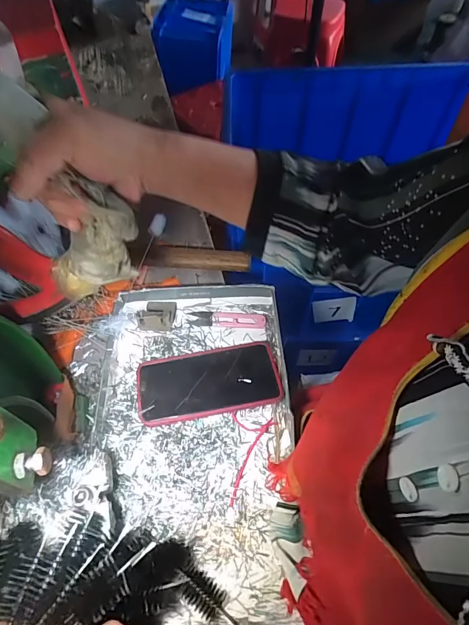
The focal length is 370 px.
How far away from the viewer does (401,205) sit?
0.916 feet

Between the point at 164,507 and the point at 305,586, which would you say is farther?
the point at 164,507

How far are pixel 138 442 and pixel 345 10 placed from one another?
2059 mm

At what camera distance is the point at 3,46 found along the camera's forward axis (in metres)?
0.431

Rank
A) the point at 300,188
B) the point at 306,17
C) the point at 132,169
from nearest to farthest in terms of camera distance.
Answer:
the point at 132,169, the point at 300,188, the point at 306,17

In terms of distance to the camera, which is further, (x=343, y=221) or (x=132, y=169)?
(x=343, y=221)

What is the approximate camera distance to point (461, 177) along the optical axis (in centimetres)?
24.3

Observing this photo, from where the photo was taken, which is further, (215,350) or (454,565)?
(215,350)

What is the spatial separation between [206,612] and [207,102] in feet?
4.145

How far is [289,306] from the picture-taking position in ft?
3.045

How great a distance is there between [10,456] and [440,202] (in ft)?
1.026

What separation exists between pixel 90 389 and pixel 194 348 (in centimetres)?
13.4

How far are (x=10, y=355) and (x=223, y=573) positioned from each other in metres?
0.282

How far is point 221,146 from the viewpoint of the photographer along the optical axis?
0.298 meters

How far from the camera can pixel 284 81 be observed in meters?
0.790

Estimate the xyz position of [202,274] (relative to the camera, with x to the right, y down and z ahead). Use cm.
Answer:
(-4.7, -5.5, 54.4)

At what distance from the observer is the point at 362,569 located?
0.228m

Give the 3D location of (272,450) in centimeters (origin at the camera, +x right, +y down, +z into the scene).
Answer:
(4.0, 14.8, 40.4)

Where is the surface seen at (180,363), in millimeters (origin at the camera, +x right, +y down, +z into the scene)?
(-64, 60, 441)

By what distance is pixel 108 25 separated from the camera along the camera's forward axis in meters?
0.984

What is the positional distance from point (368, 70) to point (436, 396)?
0.844 meters

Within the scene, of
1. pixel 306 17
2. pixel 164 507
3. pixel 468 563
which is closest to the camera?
pixel 468 563

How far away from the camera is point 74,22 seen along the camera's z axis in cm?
98.1
